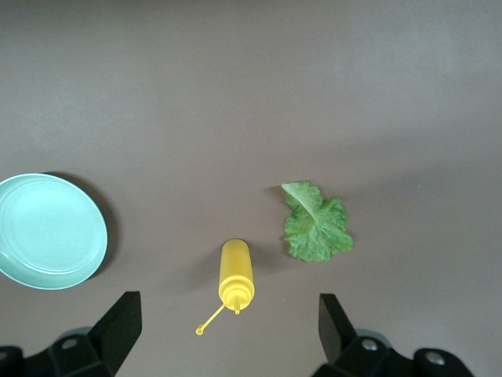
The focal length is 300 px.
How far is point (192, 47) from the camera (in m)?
0.456
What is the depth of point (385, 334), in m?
0.591
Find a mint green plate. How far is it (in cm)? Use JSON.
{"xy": [52, 227], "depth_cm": 50.2}
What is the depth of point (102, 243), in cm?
50.1
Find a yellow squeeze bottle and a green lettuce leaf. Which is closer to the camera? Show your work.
Yellow squeeze bottle: pixel (236, 290), depth ≈ 38.7 cm
Green lettuce leaf: pixel (316, 235), depth ≈ 52.0 cm
Compare the depths: 38.7 < 52.0
Answer: yellow squeeze bottle
